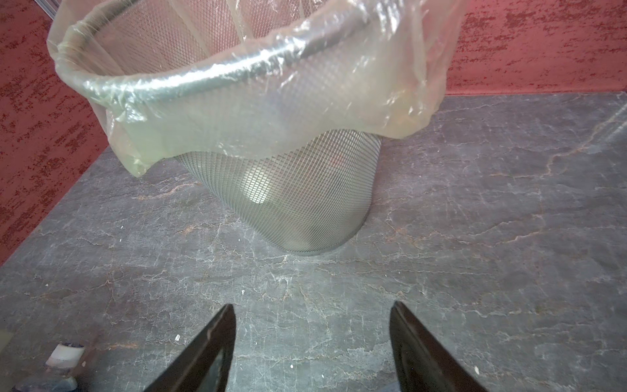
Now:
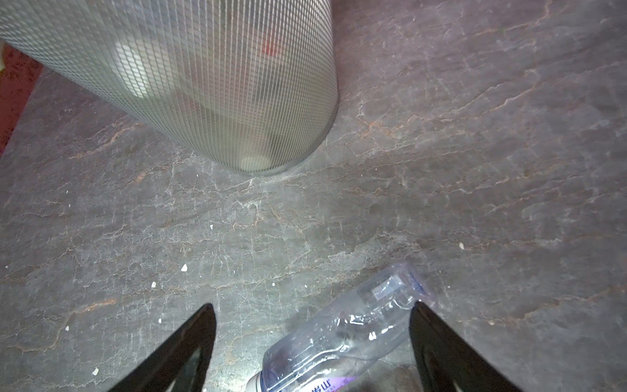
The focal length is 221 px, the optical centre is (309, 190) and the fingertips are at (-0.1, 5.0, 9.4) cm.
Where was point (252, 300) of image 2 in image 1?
[269, 378]
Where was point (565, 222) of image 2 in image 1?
[577, 370]
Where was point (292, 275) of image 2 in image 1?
[310, 361]
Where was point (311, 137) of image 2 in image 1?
[345, 231]
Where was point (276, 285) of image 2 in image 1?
[294, 368]
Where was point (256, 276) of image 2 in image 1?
[276, 353]
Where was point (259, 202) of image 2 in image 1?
[290, 278]
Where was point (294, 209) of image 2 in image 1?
[320, 293]
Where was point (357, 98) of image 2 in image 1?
[386, 205]
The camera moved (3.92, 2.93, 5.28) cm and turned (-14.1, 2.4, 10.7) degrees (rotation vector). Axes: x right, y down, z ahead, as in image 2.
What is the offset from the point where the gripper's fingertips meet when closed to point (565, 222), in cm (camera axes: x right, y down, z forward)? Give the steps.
In image 1: (577, 370)
Lens distortion: small, but non-square pixels can throw off triangulation
Depth ≈ 20.6 cm
Right of the camera ≈ 24.0 cm
Down from the camera ≈ 2.9 cm
From the fingertips = (right, down, depth) − fingertips = (24.0, 2.9, 20.6) − (-0.1, 5.0, 9.4) = (24.1, -2.1, 11.2) cm
Would the fingertips close on that exact spot? no
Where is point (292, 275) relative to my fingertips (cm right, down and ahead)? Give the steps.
In image 1: (310, 361)
Lens distortion: small
Without the rotation = (310, 361) rotated by (14.1, -2.4, -10.7) degrees = (324, 285)
Disparity in x = 324 − 292 = 32 px
Pixels from centre = 324 − 309 = 15 px
Depth = (focal length × move right − pixels from centre × move ahead) / disparity = (221 × 3.92 − 15 × 5.28) / 32 = (866.32 − 79.2) / 32 = 787.12 / 32 = 24.6 cm
Right of the camera ≈ -2.0 cm
Down from the camera ≈ 8.9 cm
From the fingertips = (right, down, depth) − fingertips = (-2.0, 8.9, 24.6) − (-0.1, 5.0, 9.4) = (-1.9, 3.9, 15.2) cm
Would the fingertips close on that exact spot? no
